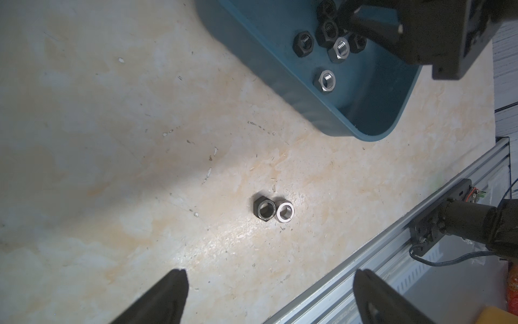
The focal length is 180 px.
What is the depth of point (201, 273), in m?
0.20
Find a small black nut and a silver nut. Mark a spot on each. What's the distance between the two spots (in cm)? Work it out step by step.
Small black nut: pixel (326, 35), depth: about 21.1 cm
Silver nut: pixel (338, 52), depth: about 23.2 cm
Difference across the image: about 2.4 cm
Depth difference = 23.2 - 21.1 = 2.1 cm
Distance = sqrt(difference across the image^2 + depth difference^2) = sqrt(2.4^2 + 2.1^2) = 3.2 cm
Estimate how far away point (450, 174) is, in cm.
37.4
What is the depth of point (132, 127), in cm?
16.1
